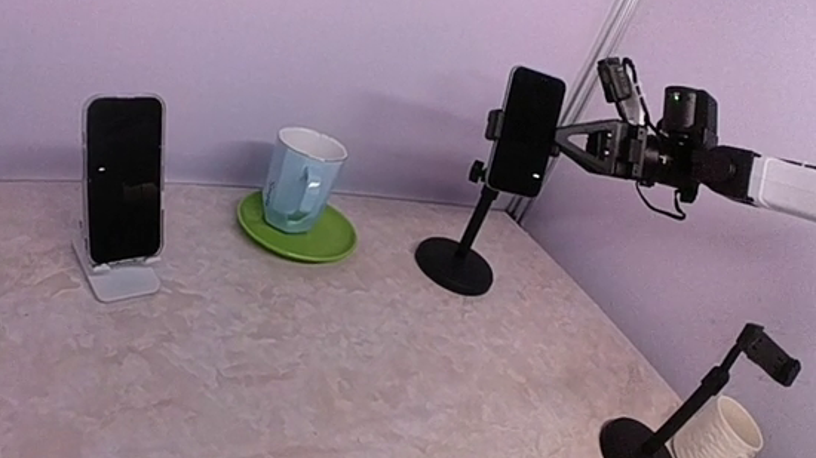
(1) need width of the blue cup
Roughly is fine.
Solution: 73 millimetres
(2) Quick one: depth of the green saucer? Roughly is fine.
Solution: 643 millimetres
